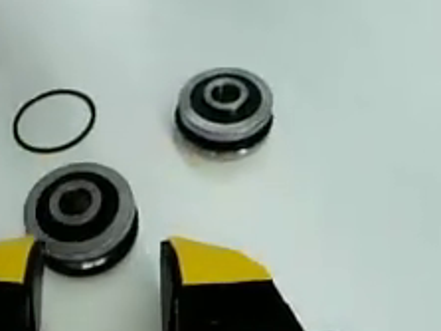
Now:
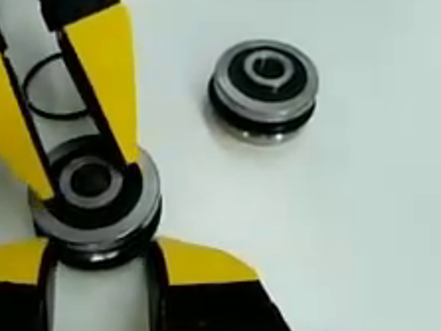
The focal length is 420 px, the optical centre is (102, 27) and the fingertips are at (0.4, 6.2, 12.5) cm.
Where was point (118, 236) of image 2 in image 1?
[103, 246]
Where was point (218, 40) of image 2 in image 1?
[182, 70]
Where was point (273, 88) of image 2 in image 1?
[231, 110]
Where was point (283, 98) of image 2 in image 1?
[241, 118]
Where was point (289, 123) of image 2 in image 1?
[250, 140]
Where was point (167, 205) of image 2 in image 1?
[143, 217]
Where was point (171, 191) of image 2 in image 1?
[145, 205]
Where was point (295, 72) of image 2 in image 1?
[250, 94]
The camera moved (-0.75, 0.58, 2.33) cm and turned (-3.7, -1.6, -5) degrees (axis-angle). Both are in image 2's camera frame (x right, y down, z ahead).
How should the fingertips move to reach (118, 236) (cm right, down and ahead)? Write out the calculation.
Same point in image 1: (103, 246)
Lens distortion: too large to triangulate
Depth by eye ≈ 10.9 cm
Right of the camera ≈ 0.4 cm
Down from the camera ≈ 5.9 cm
From the fingertips = (right, down, depth) − fingertips = (0.4, 5.9, 10.9) − (0.4, 6.2, 12.5) = (0.0, -0.3, -1.6) cm
Between the fingers? yes
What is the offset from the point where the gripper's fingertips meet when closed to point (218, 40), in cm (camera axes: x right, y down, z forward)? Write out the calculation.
Same point in image 1: (182, 70)
Lens distortion: too large to triangulate
Depth by eye ≈ 19.5 cm
Right of the camera = (x − centre x) × depth / focal length = (218 − 102) × 19.5 / 420 = 5.4 cm
Down from the camera = (y − centre y) × depth / focal length = (40 − 27) × 19.5 / 420 = 0.6 cm
From the fingertips = (right, down, depth) − fingertips = (5.4, 0.6, 19.5) − (0.4, 6.2, 12.5) = (5.0, -5.6, 7.0) cm
Between the fingers? no
